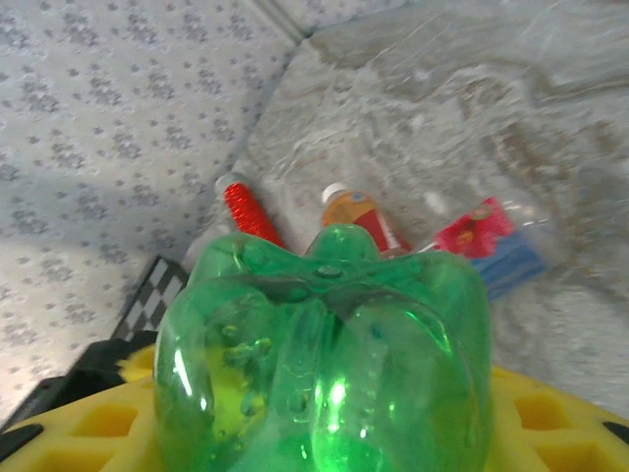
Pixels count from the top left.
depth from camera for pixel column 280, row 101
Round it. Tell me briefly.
The range from the camera to pixel column 280, row 101 is 67 cm.
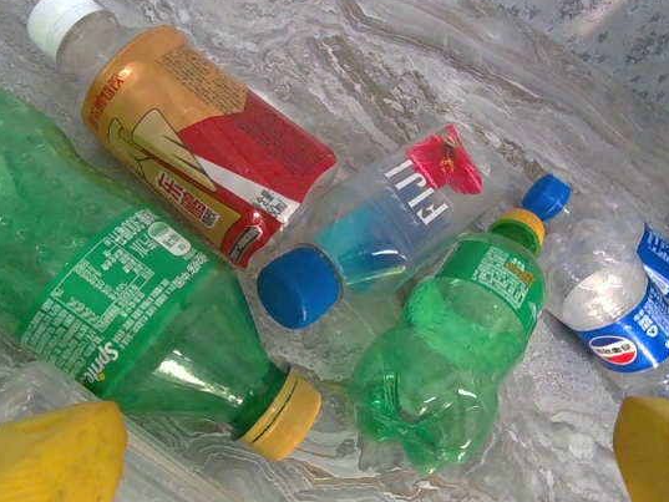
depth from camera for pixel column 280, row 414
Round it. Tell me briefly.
The range from the camera to pixel column 280, row 414 is 17 cm.
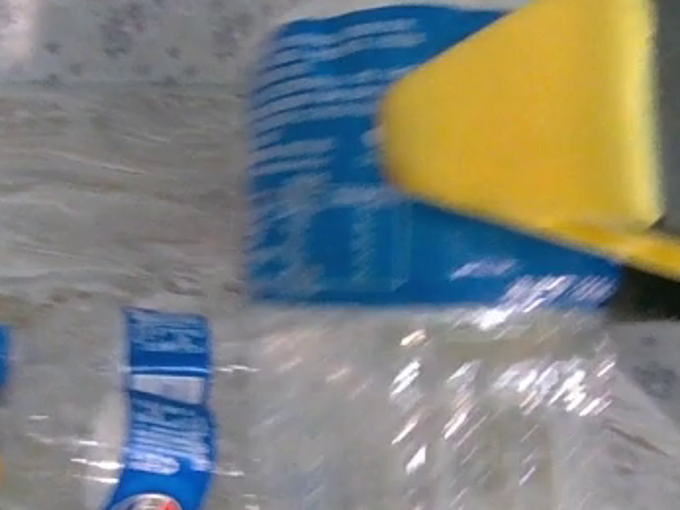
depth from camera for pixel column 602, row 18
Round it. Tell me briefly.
The range from the camera to pixel column 602, row 18 is 10 cm.
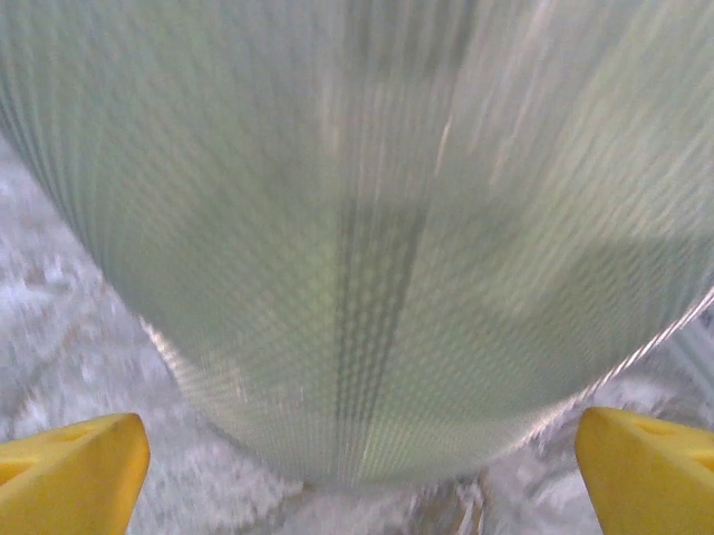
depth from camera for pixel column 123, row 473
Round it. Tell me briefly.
The range from the camera to pixel column 123, row 473 is 9 cm.
